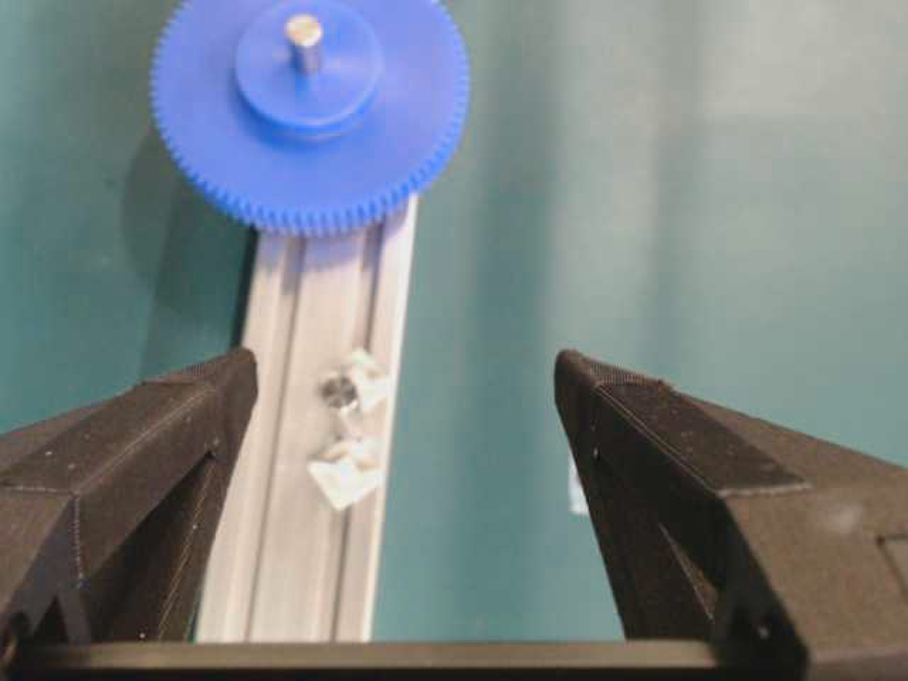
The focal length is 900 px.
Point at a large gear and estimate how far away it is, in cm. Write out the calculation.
Location: (319, 152)
Opposite edges: (155, 118), (464, 118)
Apparent size = 464 - 155 = 309 px
True size ≈ 11.4 cm
Depth = focal length · true size / apparent size = 900 · 11.4 / 309 = 33.2 cm
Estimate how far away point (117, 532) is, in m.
0.102
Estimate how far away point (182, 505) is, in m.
0.136
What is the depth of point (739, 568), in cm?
9.5
